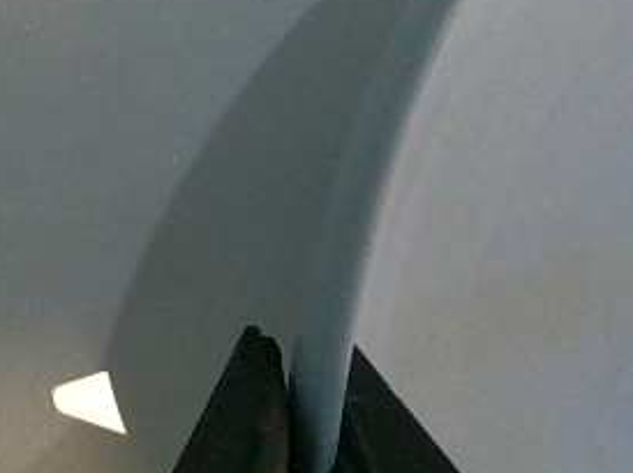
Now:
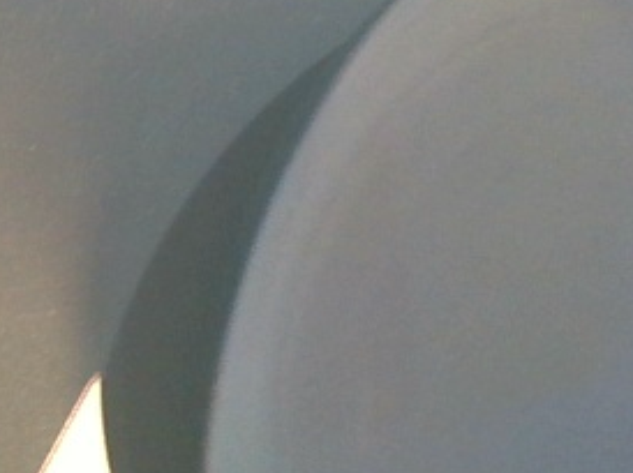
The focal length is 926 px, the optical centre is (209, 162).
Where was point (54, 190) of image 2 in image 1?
[79, 20]
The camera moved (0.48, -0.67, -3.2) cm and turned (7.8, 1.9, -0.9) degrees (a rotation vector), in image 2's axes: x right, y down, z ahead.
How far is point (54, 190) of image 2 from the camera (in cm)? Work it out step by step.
Same point in image 1: (79, 20)
Lens distortion: small
Corrected for the turn = (79, 20) rotated by (-7.8, -1.9, 0.9) degrees = (50, 145)
Disparity in y = 145 − 190 = -45 px
Pixels from centre = 145 − 162 = -17 px
Depth = (focal length × move down − pixels from centre × move ahead) / disparity = (926 × (-0.67) − (-17) × (-3.2)) / (-45) = (-620.42 − 54.4) / (-45) = -674.82 / (-45) = 15.0 cm
